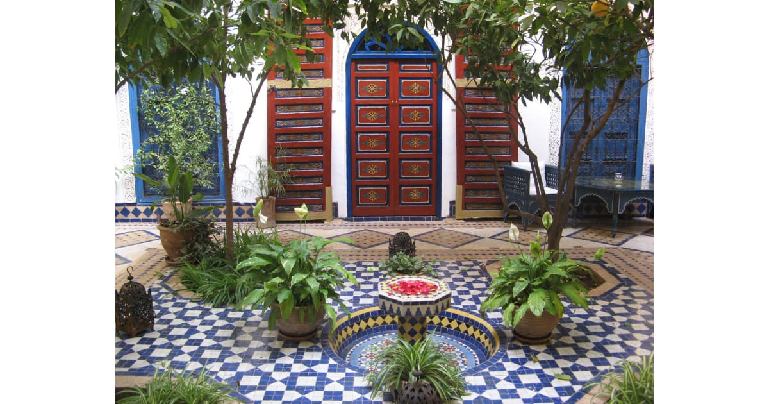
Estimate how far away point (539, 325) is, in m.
3.566
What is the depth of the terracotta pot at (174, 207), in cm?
677.3
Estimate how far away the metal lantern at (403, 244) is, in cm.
544.9
